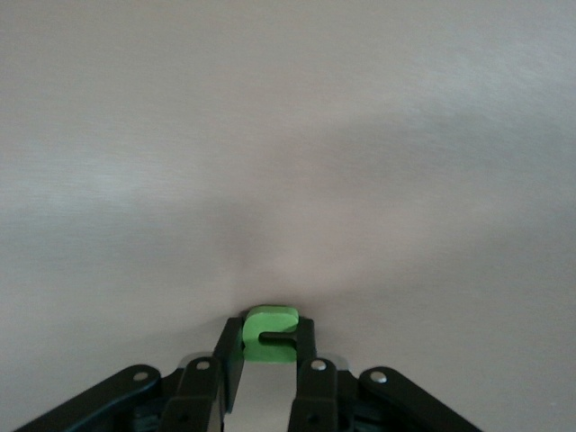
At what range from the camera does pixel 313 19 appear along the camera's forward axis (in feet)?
0.466

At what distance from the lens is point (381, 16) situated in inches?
5.55

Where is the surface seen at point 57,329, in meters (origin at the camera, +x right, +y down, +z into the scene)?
(-0.113, 0.053, 0.166)

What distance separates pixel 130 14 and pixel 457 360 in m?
0.210

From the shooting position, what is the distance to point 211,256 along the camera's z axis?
0.158 m

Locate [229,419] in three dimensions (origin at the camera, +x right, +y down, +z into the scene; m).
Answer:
(-0.030, 0.098, 0.170)

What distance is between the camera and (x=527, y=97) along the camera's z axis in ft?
0.470

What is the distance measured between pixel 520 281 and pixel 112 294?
0.187 m

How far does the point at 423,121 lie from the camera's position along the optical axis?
0.480 feet

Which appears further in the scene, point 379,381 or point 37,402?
point 37,402

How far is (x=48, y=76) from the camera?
14.9cm

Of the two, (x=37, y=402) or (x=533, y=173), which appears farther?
(x=37, y=402)

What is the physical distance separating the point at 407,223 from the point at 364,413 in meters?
0.080

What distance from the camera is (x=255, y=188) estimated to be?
0.502ft

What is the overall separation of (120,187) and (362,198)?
0.108m

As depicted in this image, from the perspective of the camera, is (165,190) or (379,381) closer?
(379,381)

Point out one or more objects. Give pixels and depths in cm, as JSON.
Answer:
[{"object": "bright green letter", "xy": [253, 336], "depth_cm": 14.7}]

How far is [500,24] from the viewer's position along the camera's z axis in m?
0.140
